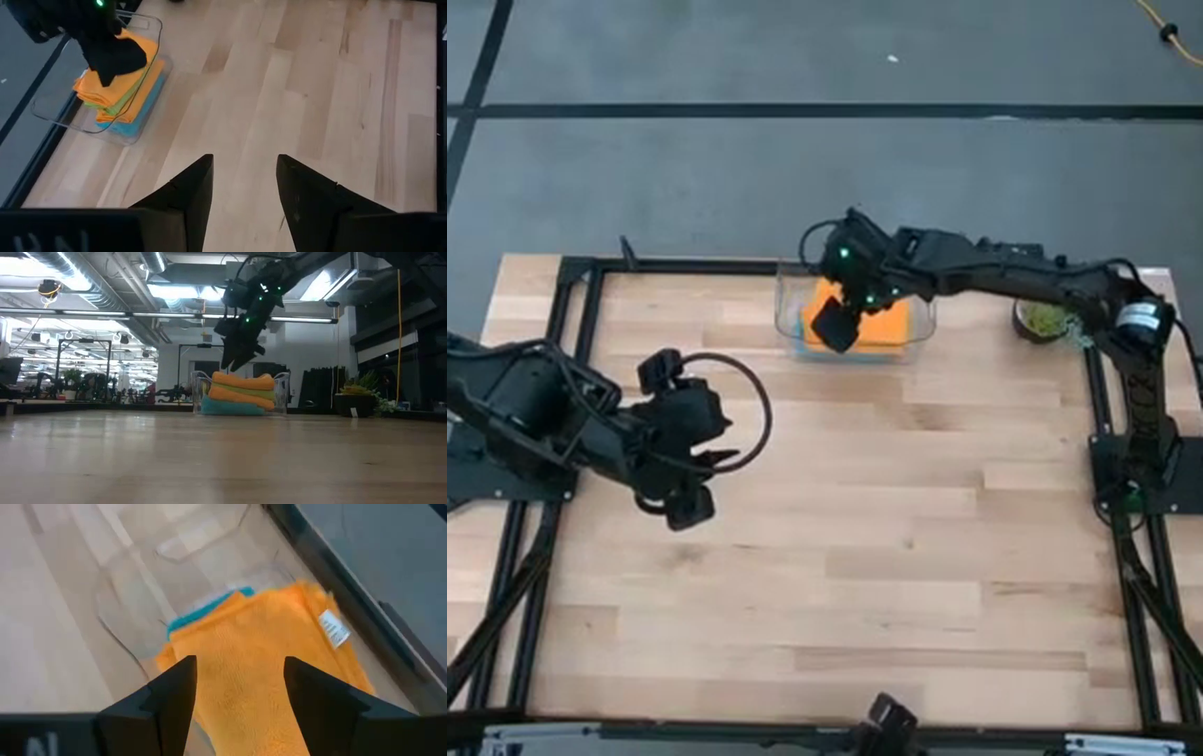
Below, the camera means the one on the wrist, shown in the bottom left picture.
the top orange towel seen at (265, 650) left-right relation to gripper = Right
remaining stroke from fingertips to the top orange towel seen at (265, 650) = 2.6 cm
